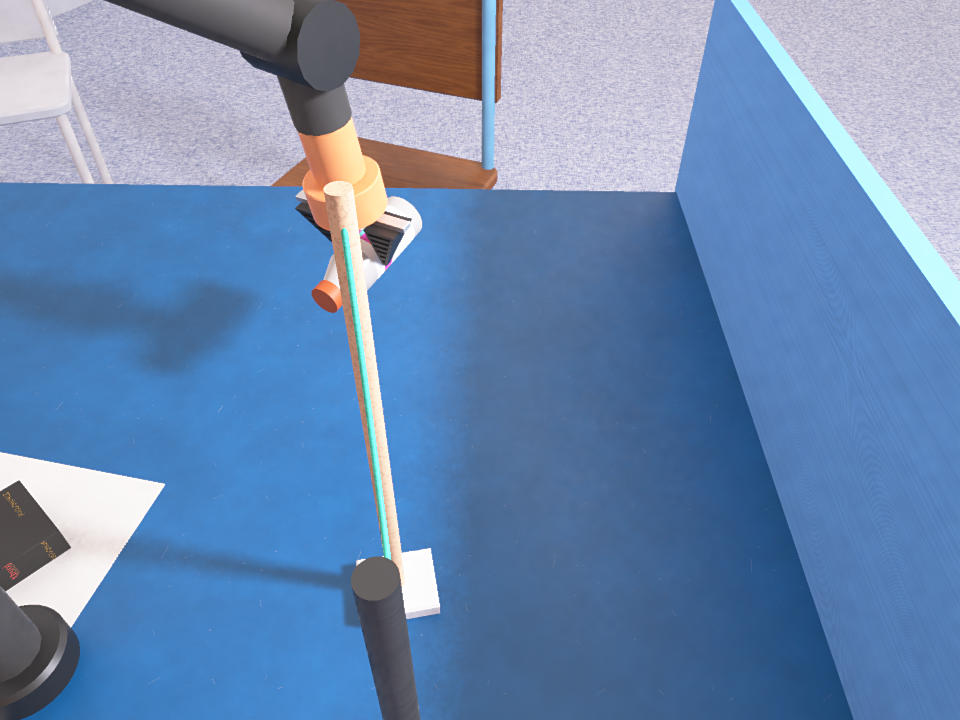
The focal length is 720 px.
Question: Under 900 millimetres from the camera, point (13, 643)?
Answer: yes

Question: ok so point (280, 290) and point (25, 630), which one is further away from the camera in this shot
Answer: point (280, 290)

Question: What's the distance from my viewpoint to point (566, 64)?
Answer: roughly 3247 millimetres

Question: I'd like to know which is nearer the camera: point (406, 393) or point (327, 178).
Answer: point (327, 178)

